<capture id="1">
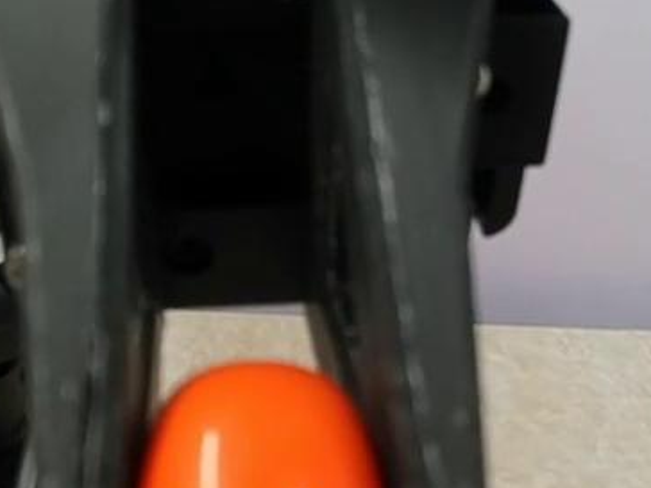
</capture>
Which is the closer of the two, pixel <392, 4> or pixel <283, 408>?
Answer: pixel <283, 408>
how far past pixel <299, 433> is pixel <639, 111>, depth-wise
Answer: about 705 millimeters
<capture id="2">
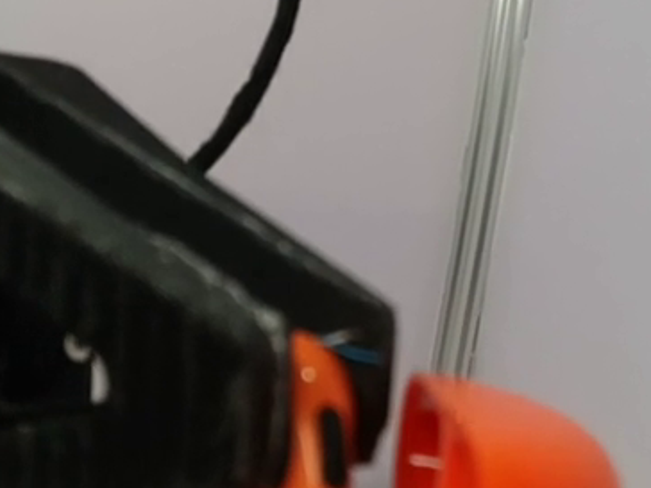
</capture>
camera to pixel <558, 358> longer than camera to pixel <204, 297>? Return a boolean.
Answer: true
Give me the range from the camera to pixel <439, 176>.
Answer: about 939 millimeters
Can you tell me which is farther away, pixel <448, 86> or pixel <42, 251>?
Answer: pixel <448, 86>
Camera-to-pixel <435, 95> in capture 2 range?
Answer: about 916 millimeters
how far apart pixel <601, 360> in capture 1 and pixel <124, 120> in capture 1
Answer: about 745 millimeters
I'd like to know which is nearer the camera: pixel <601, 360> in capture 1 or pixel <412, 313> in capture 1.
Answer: pixel <412, 313> in capture 1
